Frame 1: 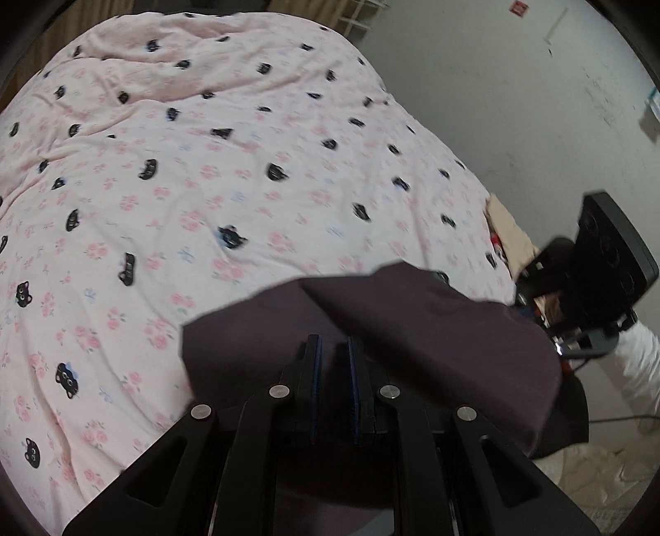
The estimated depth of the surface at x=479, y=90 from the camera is 89.8 cm.
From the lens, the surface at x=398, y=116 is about 55.5 cm away.
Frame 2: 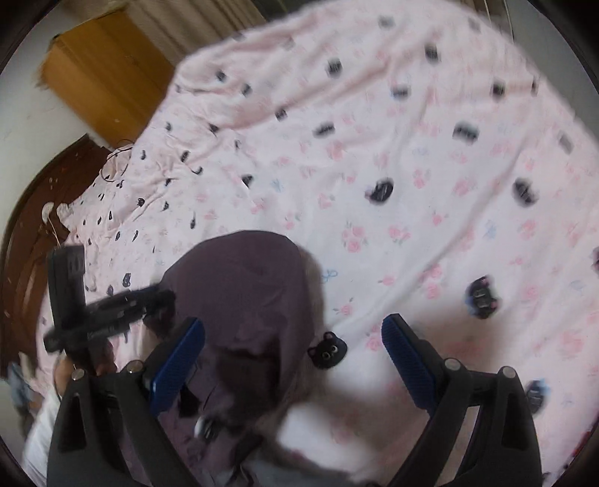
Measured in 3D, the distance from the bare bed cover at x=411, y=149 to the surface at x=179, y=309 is 30.4 cm.
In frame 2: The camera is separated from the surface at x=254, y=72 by 34.8 cm.
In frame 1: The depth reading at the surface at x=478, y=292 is 34.6 cm.
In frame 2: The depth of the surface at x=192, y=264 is 23.0 cm.
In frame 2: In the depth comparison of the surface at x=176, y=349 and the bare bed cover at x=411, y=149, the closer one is the surface at x=176, y=349.
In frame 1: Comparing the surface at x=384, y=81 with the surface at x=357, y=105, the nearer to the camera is the surface at x=357, y=105.
